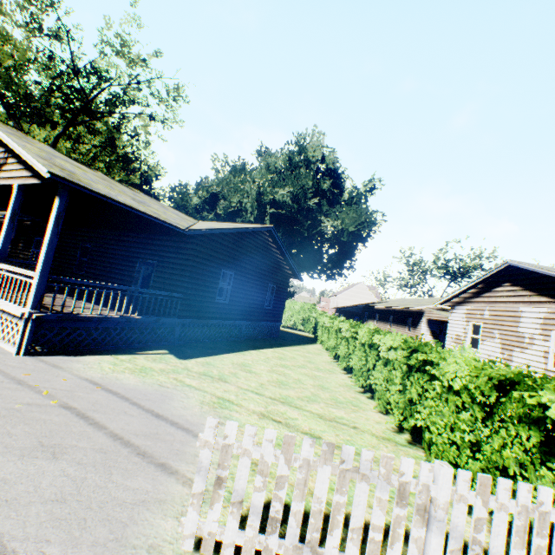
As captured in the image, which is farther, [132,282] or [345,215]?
[345,215]

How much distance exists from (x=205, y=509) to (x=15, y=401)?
159 inches

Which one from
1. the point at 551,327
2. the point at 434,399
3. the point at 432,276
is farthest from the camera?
the point at 432,276

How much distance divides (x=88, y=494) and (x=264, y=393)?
16.1ft

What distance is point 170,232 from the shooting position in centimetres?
1160

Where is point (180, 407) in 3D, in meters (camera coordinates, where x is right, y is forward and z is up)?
(-2.03, 5.82, -2.72)

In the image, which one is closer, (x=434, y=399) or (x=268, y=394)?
(x=434, y=399)

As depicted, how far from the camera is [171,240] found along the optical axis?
1223cm

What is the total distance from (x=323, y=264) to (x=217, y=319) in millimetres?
31140

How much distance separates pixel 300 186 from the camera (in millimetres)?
38500

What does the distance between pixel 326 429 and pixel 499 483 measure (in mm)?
3847

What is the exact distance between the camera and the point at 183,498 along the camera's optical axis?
337 centimetres

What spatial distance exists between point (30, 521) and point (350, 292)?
69445 mm

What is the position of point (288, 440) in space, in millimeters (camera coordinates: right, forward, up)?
(107, 2730, -1600)

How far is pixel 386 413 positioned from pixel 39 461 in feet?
25.6

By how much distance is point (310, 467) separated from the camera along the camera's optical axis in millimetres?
2705

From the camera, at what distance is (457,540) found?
263cm

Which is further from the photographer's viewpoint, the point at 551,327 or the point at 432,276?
the point at 432,276

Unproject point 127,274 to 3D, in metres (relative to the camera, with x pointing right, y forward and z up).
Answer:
(-7.06, 13.10, 0.14)

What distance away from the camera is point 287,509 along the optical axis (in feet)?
11.6

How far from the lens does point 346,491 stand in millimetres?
2684

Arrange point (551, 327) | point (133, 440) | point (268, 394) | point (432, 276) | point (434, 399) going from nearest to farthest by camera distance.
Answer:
point (133, 440), point (434, 399), point (268, 394), point (551, 327), point (432, 276)

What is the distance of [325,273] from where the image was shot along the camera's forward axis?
43.6 m
